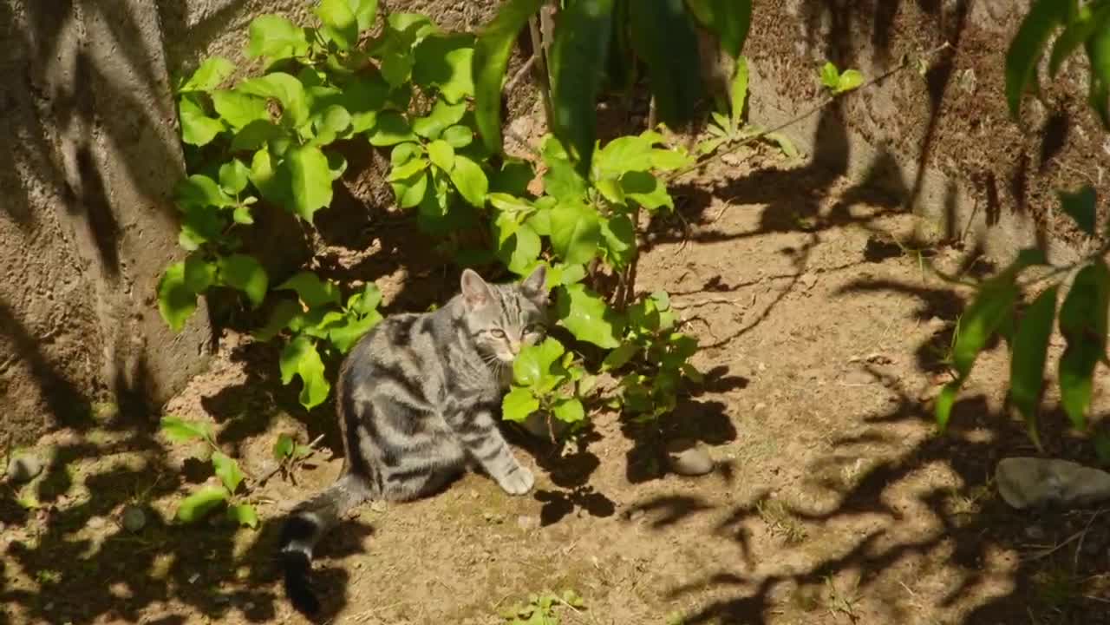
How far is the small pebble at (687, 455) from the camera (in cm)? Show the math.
Edges: (667, 459), (713, 459)
Real size ≈ 17.8 cm
Size in pixels = 713 - 667 = 46 px
Focal length ≈ 1330 px
Depth = focal length * real size / size in pixels = 1330 * 17.8 / 46 = 514.7 cm
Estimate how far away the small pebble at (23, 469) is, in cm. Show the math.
Edges: (7, 467), (43, 467)
Real size ≈ 14.1 cm
Size in pixels = 43 - 7 = 36 px
Depth = focal length * real size / size in pixels = 1330 * 14.1 / 36 = 520.9 cm
